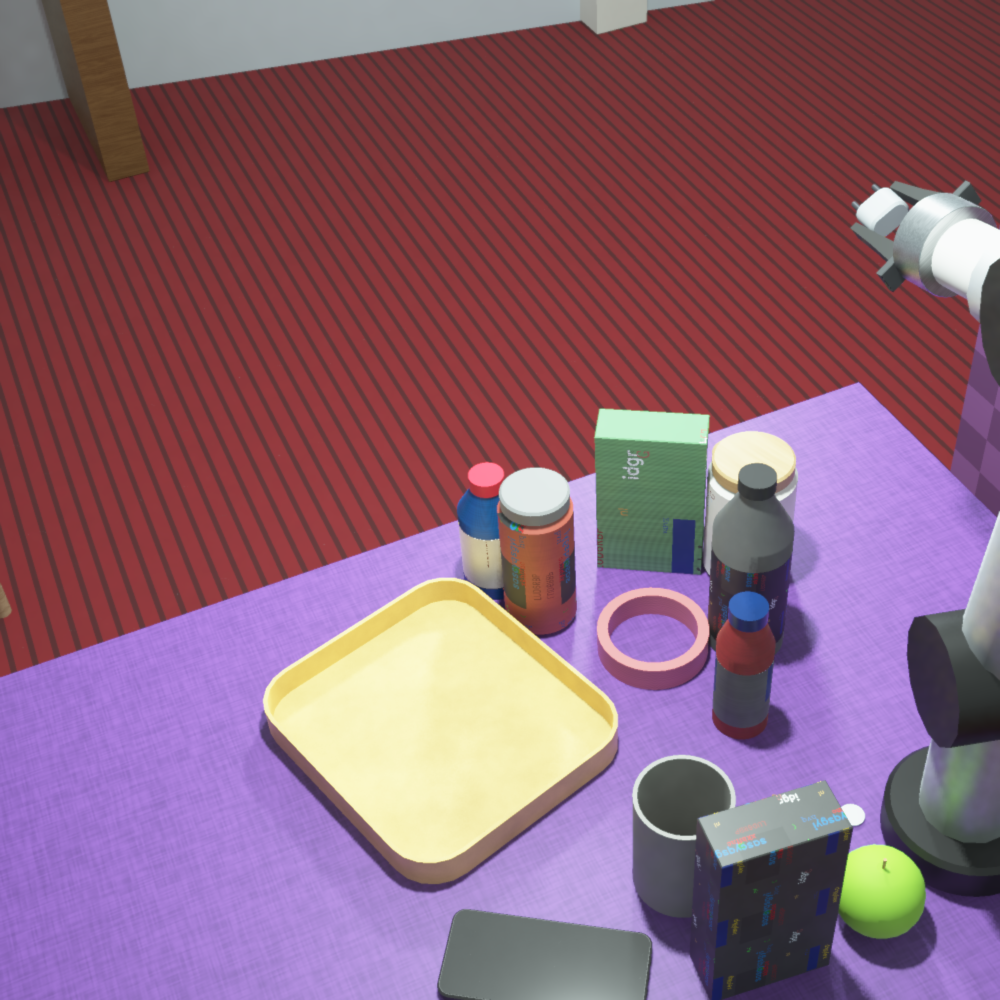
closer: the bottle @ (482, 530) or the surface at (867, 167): the bottle @ (482, 530)
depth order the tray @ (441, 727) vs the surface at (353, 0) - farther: the surface at (353, 0)
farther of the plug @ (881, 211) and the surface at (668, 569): the surface at (668, 569)
